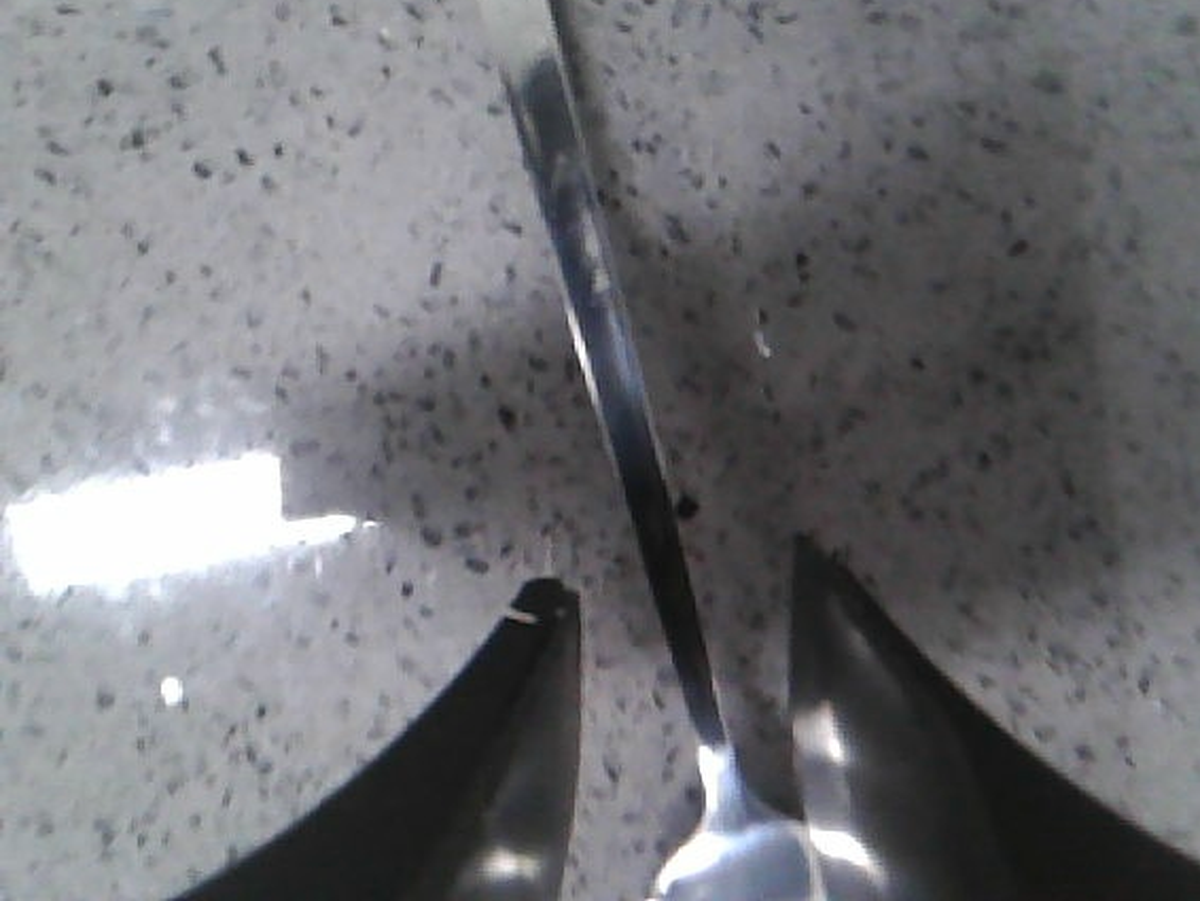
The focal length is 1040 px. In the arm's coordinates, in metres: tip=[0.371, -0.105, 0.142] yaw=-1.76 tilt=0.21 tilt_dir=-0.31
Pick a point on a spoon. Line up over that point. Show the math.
Spoon: pixel (751, 853)
Where the gripper would land: (691, 575)
Error right in the picture ≈ 0.008 m
Error up in the picture ≈ -0.042 m
Picture right, in the arm's axes = (cos(yaw), sin(yaw)) = (cos(-1.76), sin(-1.76)) = (-0.188, -0.982)
Picture up, in the arm's axes = (-sin(yaw), cos(yaw)) = (0.982, -0.188)
Move = error right · picture right + error up · picture up = 0.008 · (-0.188, -0.982) + (-0.042) · (0.982, -0.188) = (-0.043, 0.000) m
Goal = tip + move = (0.371, -0.105) + (-0.043, 0.000) = (0.328, -0.105) m
Length of the move = √((-0.043)² + 0.000²) = 0.043 m
Lined up already (within 0.02 m)? 0.043 ≥ 0.02, so no
